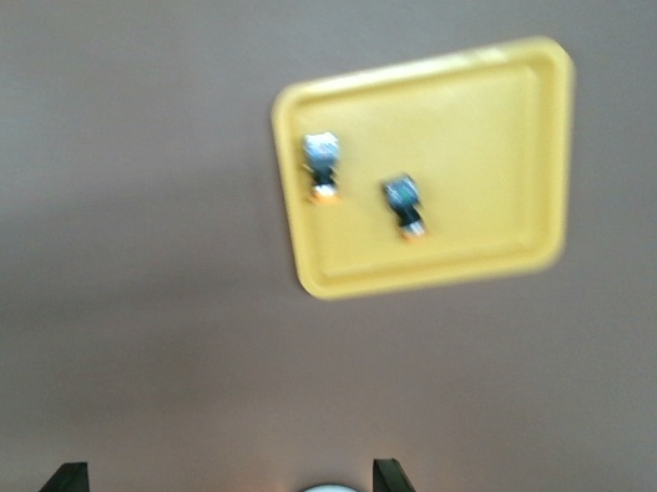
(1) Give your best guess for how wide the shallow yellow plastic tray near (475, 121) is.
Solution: 339 mm
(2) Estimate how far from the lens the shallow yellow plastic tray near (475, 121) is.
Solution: 577 mm
